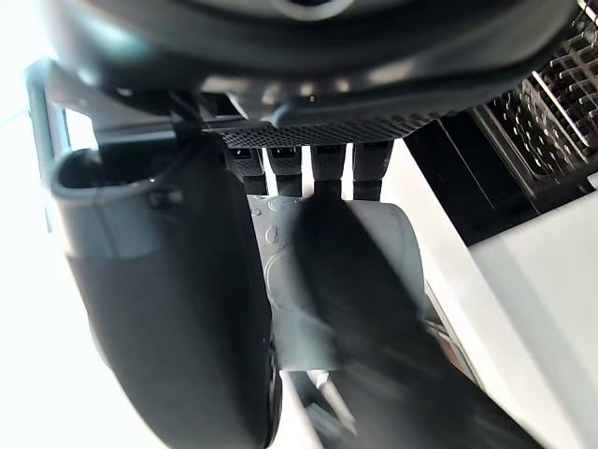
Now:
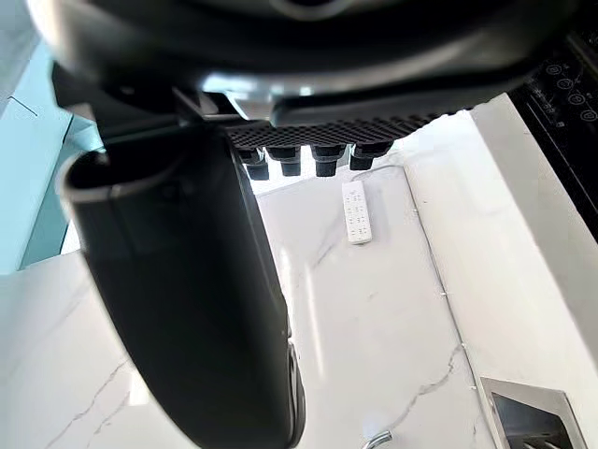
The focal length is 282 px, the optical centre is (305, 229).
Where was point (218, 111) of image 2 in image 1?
on the gripper
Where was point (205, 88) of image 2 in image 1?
on the gripper
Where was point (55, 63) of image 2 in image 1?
on the gripper
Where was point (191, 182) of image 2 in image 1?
on the gripper
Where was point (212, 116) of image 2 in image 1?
on the gripper
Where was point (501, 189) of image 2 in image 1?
hidden
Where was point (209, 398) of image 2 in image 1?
on the gripper
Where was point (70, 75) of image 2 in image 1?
on the gripper
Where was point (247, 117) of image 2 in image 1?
on the gripper
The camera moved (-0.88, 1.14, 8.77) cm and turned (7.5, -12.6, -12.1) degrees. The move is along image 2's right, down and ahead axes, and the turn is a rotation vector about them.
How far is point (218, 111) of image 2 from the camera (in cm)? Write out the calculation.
Same point in image 1: it moves with the camera, so can't triangulate
Estimated depth ≈ 6.0 cm
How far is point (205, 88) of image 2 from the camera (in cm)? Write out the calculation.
Same point in image 1: it moves with the camera, so can't triangulate
Estimated depth ≈ 5.1 cm
